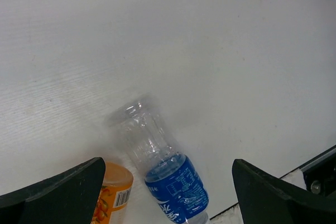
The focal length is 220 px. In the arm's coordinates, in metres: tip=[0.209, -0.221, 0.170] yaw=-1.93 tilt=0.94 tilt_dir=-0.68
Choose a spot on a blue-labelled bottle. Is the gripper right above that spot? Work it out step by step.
Blue-labelled bottle: pixel (174, 187)
Spot straight below the gripper: (126, 149)
Gap right in the image ~ 0.046 m
Gap up in the image ~ -0.042 m
Image right, in the arm's axes = (cos(yaw), sin(yaw)) = (cos(-1.93), sin(-1.93)) = (-0.352, -0.936)
Image up, in the arm's axes = (-sin(yaw), cos(yaw)) = (0.936, -0.352)
Move = gap right * image right + gap up * image up = 0.046 * (-0.352, -0.936) + (-0.042) * (0.936, -0.352) = (-0.056, -0.028) m
Goal = tip + move = (0.209, -0.221) + (-0.056, -0.028) = (0.153, -0.249) m
Distance to move = sqrt((-0.056)**2 + (-0.028)**2) = 0.063 m
Lined up (within 0.02 m)? 0.063 >= 0.02, so no
